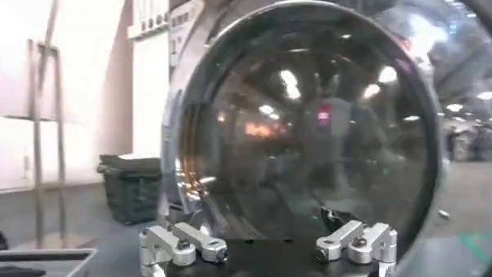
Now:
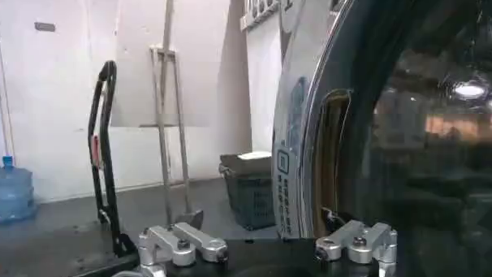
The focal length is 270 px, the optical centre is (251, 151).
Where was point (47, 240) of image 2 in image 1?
out of view
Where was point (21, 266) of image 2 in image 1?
out of view
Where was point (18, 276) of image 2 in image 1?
out of view
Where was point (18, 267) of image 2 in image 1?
out of view
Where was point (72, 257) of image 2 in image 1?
out of view
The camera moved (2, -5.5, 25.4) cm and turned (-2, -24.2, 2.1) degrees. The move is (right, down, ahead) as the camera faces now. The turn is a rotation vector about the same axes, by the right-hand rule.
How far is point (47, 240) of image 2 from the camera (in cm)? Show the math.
Same point in image 1: out of view, so can't triangulate
Depth ~ 113.8 cm
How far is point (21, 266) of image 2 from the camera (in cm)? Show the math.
Same point in image 1: out of view, so can't triangulate
Depth ~ 93.2 cm
